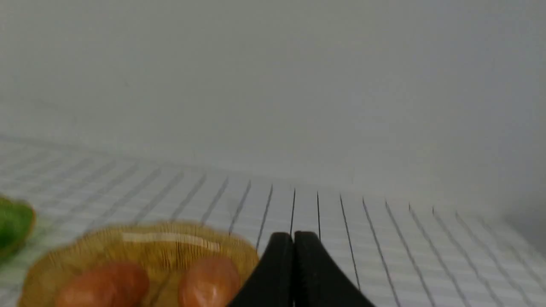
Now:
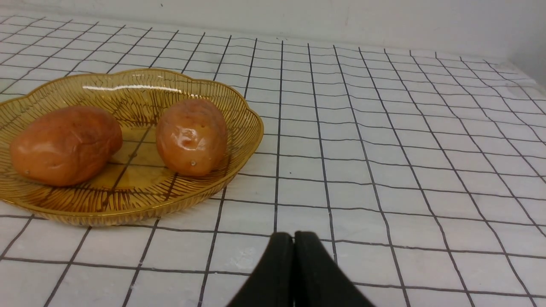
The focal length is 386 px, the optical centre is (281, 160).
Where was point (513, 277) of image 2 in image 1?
out of view
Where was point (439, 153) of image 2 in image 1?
out of view
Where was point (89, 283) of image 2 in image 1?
out of view
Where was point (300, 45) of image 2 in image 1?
[311, 195]
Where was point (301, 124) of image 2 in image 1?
hidden
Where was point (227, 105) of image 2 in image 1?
[242, 259]
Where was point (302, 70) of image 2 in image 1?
[310, 221]
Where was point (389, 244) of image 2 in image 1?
out of view
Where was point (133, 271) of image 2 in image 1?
out of view
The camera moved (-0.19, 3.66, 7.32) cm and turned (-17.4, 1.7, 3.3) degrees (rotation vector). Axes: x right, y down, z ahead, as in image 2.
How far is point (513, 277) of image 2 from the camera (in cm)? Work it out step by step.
In image 1: out of view, so can't triangulate
Estimated depth ≈ 30.0 cm
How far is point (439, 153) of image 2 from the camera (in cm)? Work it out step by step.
In image 1: out of view, so can't triangulate
Estimated depth ≈ 43.8 cm
